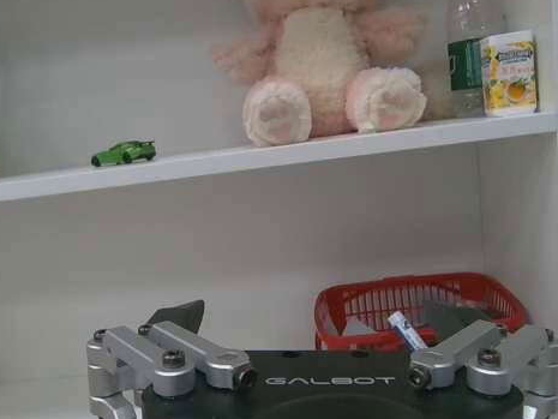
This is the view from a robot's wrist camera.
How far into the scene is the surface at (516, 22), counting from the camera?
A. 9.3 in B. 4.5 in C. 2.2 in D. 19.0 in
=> D
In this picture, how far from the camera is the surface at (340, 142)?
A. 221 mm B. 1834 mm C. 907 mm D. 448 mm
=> D
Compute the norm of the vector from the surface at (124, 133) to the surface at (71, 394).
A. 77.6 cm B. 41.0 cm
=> B
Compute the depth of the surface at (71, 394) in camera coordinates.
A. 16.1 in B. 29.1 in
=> B
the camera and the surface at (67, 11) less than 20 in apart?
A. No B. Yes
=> A
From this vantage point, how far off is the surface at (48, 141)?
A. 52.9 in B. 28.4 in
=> B
